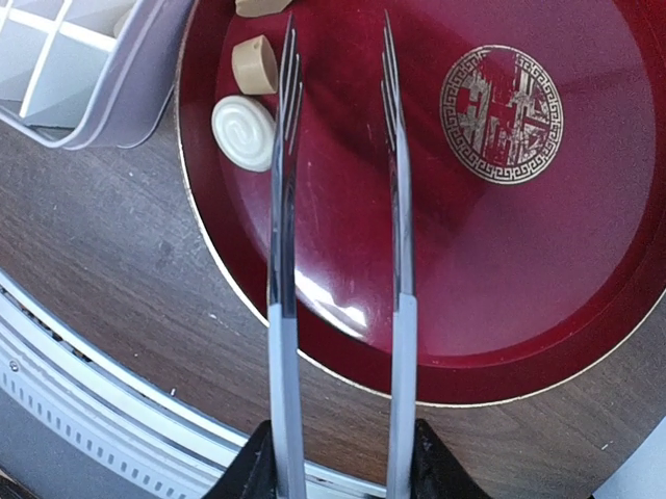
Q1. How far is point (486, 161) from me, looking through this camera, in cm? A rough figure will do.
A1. 16 centimeters

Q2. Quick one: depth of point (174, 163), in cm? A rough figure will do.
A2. 16 centimeters

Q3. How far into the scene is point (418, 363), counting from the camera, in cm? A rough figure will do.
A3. 18 centimeters

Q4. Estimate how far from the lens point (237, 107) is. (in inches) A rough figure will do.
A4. 6 inches

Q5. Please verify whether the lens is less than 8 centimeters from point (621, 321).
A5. No

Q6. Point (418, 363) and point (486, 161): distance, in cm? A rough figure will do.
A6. 11 centimeters

